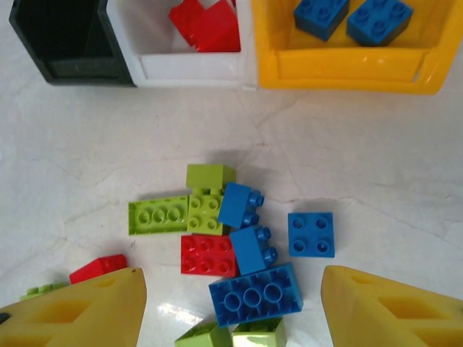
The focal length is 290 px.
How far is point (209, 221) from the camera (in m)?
0.229
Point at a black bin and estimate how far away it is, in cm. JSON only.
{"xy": [69, 39], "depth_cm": 31.4}
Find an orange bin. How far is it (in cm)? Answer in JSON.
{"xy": [347, 69], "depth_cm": 19.0}
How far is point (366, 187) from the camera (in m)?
0.211
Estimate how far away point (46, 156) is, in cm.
33.6
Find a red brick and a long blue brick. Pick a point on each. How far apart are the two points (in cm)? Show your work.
Red brick: pixel (98, 268), depth ≈ 24.9 cm
Long blue brick: pixel (256, 293), depth ≈ 21.1 cm
Offset in the image plane ≈ 13.6 cm
Depth offset = 24.9 - 21.1 = 3.8 cm
Total distance = sqrt(offset in the image plane^2 + depth offset^2) = sqrt(13.6^2 + 3.8^2) = 14.1 cm
